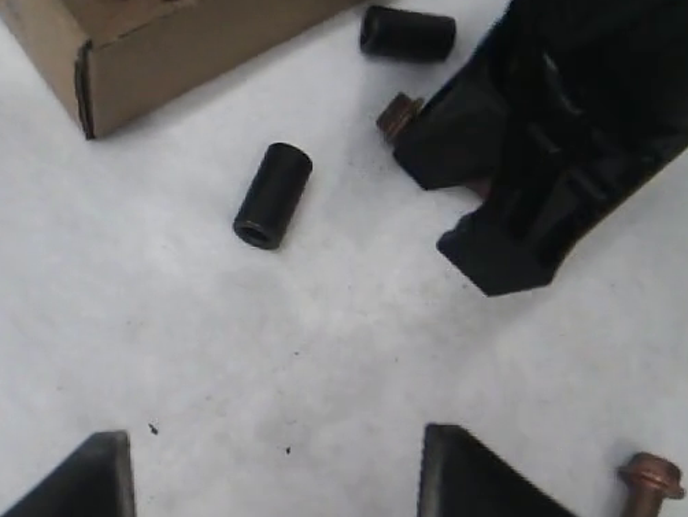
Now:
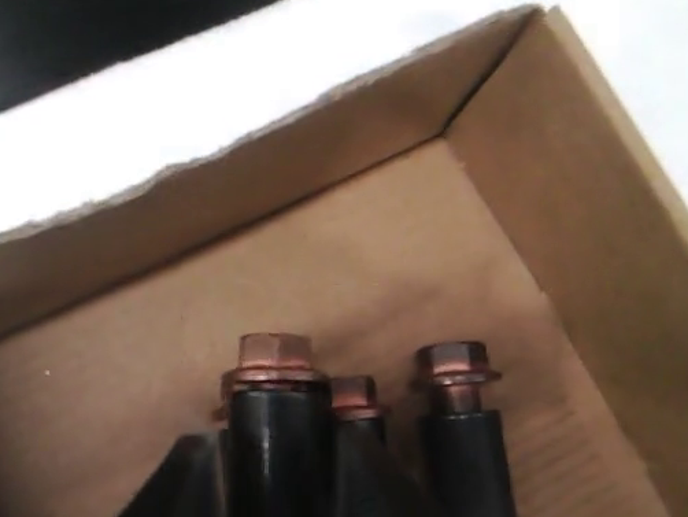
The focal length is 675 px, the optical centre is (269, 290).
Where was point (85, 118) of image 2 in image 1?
out of view
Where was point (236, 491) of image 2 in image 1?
moved
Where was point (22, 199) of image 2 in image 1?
out of view
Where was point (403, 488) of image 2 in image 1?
on the gripper
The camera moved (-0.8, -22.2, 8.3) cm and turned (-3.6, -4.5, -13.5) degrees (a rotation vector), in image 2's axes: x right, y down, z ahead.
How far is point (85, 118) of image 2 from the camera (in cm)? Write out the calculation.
Match in image 1: out of view, so can't triangulate
Estimated depth ~ 15.2 cm
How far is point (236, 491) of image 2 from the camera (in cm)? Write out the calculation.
Match in image 1: it moved, so can't triangulate
Estimated depth ~ 10.4 cm
